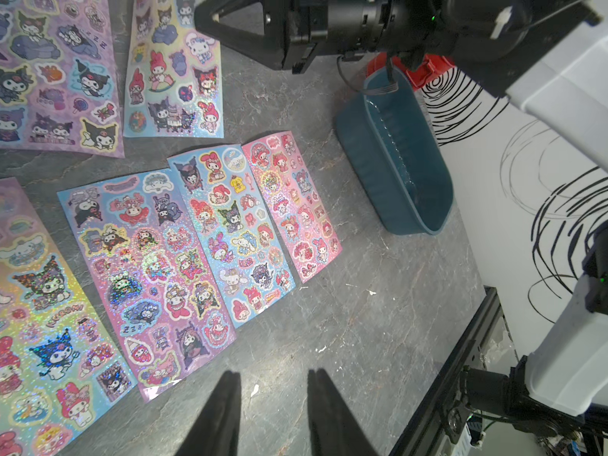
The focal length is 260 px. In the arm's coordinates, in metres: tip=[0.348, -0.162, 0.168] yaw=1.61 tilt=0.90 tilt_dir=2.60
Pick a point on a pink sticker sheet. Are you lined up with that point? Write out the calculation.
Pink sticker sheet: at (284, 182)
Going straight down, the gripper lands at: (168, 337)
Gap right in the image ≈ 0.119 m
Gap up in the image ≈ 0.161 m
Image right, in the arm's axes = (cos(yaw), sin(yaw)) = (cos(1.61), sin(1.61)) = (-0.039, 0.999)
Image up, in the arm's axes = (-sin(yaw), cos(yaw)) = (-0.999, -0.039)
Move = gap right · image right + gap up · image up = 0.119 · (-0.039, 0.999) + 0.161 · (-0.999, -0.039) = (-0.165, 0.113) m
Target = tip + move = (0.348, -0.162) + (-0.165, 0.113) = (0.183, -0.049) m
Distance to move = √((-0.165)² + 0.113²) = 0.200 m
Lined up (within 0.02 m)? 0.200 ≥ 0.02, so no
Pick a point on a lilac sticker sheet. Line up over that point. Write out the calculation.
Lilac sticker sheet: at (42, 50)
Going straight down, the gripper lands at: (168, 337)
Gap right in the image ≈ -0.116 m
Gap up in the image ≈ 0.210 m
Image right, in the arm's axes = (cos(yaw), sin(yaw)) = (cos(1.61), sin(1.61)) = (-0.039, 0.999)
Image up, in the arm's axes = (-sin(yaw), cos(yaw)) = (-0.999, -0.039)
Move = gap right · image right + gap up · image up = -0.116 · (-0.039, 0.999) + 0.210 · (-0.999, -0.039) = (-0.205, -0.124) m
Target = tip + move = (0.348, -0.162) + (-0.205, -0.124) = (0.143, -0.286) m
Distance to move = √((-0.205)² + (-0.124)²) = 0.240 m
Lined up before the move (within 0.02 m)? 0.240 ≥ 0.02, so no
